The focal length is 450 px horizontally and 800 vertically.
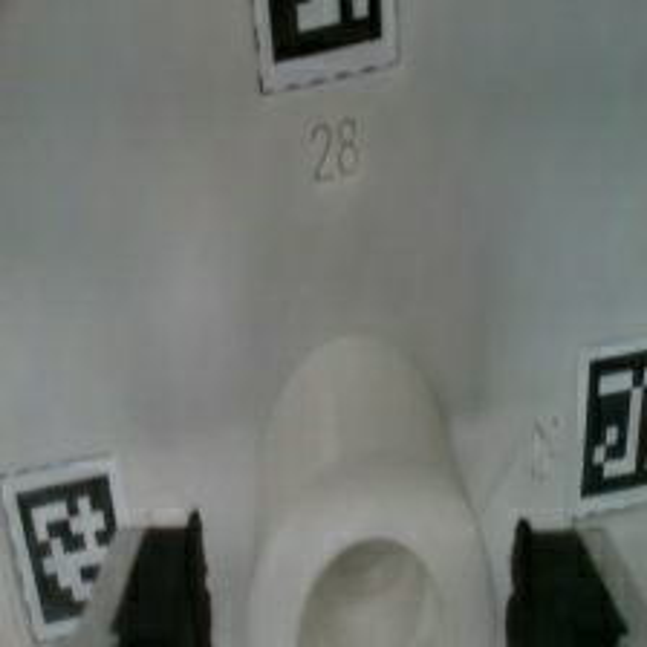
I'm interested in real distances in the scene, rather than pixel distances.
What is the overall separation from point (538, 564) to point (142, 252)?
3.11 inches

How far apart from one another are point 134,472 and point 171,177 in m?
0.038

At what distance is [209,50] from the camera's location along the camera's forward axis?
0.082 metres

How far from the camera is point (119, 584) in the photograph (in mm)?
72

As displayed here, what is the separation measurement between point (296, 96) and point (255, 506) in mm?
51

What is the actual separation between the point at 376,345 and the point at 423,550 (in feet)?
0.090

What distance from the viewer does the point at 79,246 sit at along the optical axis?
0.088 meters

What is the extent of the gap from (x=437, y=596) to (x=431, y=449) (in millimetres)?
15

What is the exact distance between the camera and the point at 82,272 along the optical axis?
0.294ft

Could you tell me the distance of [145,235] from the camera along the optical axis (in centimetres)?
8.9

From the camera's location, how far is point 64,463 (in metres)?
0.097

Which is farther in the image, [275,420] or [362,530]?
[275,420]

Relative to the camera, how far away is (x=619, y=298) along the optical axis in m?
0.096

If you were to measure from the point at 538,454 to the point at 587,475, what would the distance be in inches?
0.49

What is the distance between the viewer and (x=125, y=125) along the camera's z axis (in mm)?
84

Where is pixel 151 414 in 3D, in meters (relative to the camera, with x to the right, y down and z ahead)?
(-0.037, 0.011, 0.096)

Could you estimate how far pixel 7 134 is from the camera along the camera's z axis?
8.3 cm

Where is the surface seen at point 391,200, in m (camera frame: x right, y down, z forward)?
(0.012, -0.013, 0.090)

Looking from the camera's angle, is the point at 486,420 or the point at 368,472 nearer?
the point at 368,472

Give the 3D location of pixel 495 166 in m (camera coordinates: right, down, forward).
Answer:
(0.033, -0.017, 0.089)
